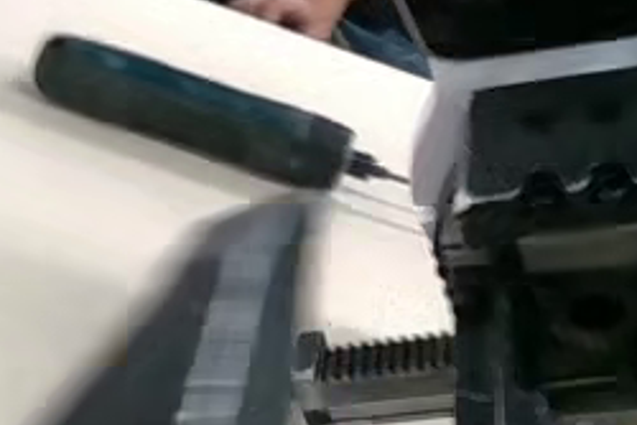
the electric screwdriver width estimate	3.8 centimetres
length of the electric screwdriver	19.3 centimetres
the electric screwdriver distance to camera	52.8 centimetres
